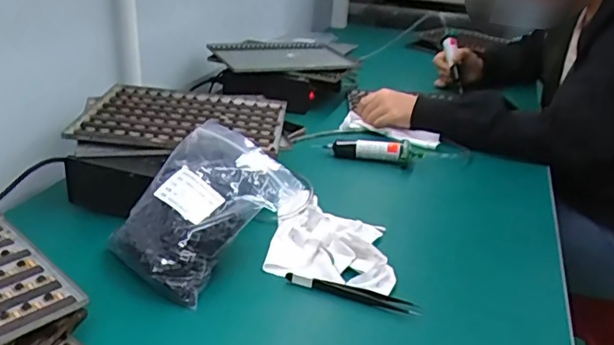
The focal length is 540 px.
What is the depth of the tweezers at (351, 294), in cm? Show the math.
Opposite edges: (285, 275), (418, 313)
True size across the view ≈ 12.9 cm
Size in the image = √((418 − 285)² + (313 − 275)²) = 138 px
Distance from the camera = focal length × true size / size in the image = 540 × 12.9 / 138 = 50.5 cm
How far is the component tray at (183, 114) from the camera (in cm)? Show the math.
Opposite edges: (82, 111), (281, 131)
True size across the view ≈ 26.2 cm
Size in the image = √((281 − 82)² + (131 − 111)²) = 200 px
Distance from the camera = focal length × true size / size in the image = 540 × 26.2 / 200 = 70.7 cm
